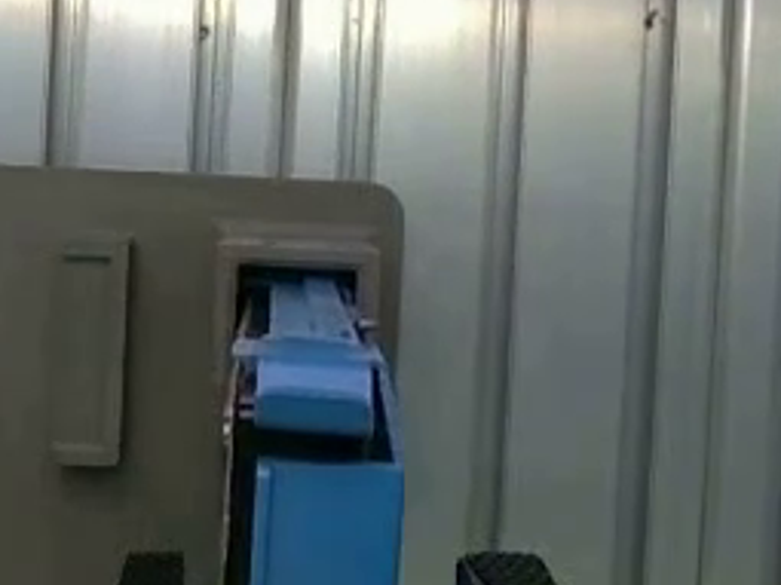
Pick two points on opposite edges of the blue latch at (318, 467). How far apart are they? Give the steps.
Actual span ≈ 2.0 cm
Endpoints: (256, 469), (403, 465)
Span in the image = √((403 - 256)² + (469 - 465)²) = 147 px
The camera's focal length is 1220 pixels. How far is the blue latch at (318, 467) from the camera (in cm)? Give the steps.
Distance = focal length · actual span / span in the image = 1220 · 2.0 / 147 = 16.6 cm
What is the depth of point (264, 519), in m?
0.17
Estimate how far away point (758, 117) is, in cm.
32.7
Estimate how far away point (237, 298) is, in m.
0.29
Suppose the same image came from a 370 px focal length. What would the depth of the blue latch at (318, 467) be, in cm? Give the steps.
Distance = focal length · actual span / span in the image = 370 · 2.0 / 147 = 5.0 cm
